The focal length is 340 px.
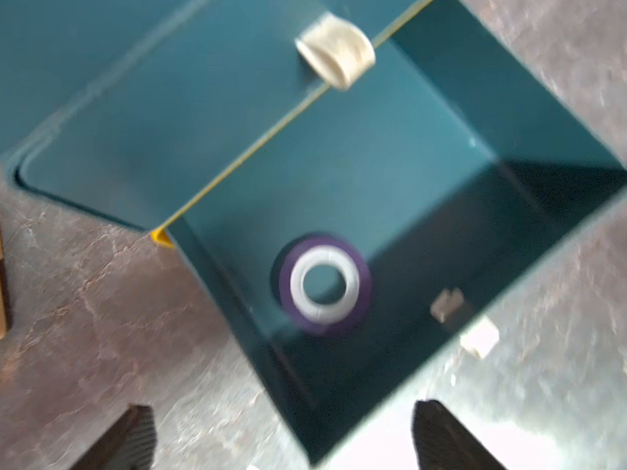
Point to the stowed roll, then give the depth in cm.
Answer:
[324, 285], 21.0 cm

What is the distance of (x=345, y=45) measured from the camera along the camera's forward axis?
0.109 m

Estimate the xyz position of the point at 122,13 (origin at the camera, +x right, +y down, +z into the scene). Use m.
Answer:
(-0.038, -0.041, 0.064)

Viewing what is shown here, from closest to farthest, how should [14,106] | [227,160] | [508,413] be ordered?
[14,106]
[227,160]
[508,413]

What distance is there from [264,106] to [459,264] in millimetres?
150

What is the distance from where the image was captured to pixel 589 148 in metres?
0.170

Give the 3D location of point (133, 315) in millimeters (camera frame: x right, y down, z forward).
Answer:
(-117, 48, 212)

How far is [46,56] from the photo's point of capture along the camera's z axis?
59 millimetres

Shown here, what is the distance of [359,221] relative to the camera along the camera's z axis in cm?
21.6

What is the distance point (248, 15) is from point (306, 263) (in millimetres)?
139

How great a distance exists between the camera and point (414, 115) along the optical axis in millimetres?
226

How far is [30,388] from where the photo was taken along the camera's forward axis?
0.670ft

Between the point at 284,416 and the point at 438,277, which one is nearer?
the point at 284,416

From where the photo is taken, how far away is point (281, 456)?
7.84 inches

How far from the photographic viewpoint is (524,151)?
20.3 cm

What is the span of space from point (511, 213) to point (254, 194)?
0.158 m

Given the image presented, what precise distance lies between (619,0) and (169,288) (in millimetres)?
350

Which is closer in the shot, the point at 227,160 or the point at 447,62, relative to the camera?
the point at 227,160
